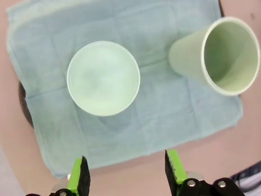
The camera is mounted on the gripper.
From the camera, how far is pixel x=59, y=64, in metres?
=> 0.345 metres
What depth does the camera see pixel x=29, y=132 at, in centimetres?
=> 37.1 centimetres
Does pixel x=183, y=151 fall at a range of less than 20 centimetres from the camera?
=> no
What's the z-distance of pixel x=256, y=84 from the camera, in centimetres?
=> 40.4 centimetres
